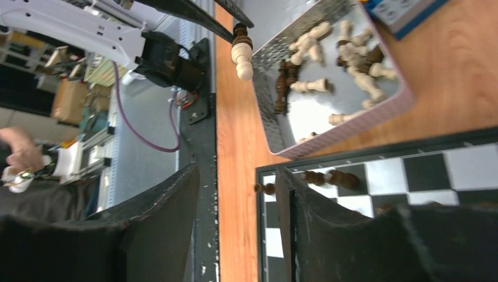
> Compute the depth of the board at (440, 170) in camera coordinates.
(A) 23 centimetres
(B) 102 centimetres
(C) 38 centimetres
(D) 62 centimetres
(A) 23 centimetres
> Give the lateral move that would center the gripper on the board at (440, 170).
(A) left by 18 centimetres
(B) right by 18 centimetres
(B) right by 18 centimetres
